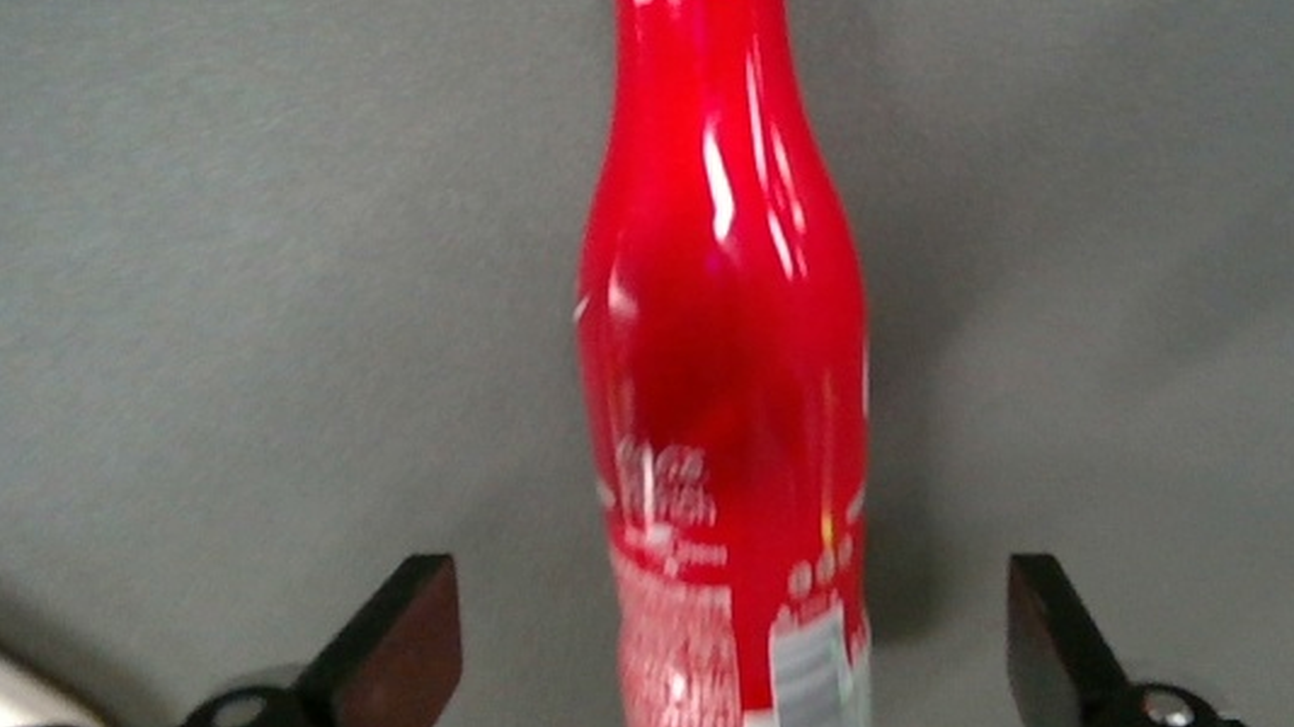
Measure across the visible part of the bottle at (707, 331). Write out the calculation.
True span ≈ 4.7 cm
Edges: (581, 339), (866, 323)
Span in pixels = √((866 − 581)² + (339 − 323)²) = 285 px
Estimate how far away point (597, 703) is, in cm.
21.5
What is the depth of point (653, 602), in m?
0.156
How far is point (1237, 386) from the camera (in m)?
0.196
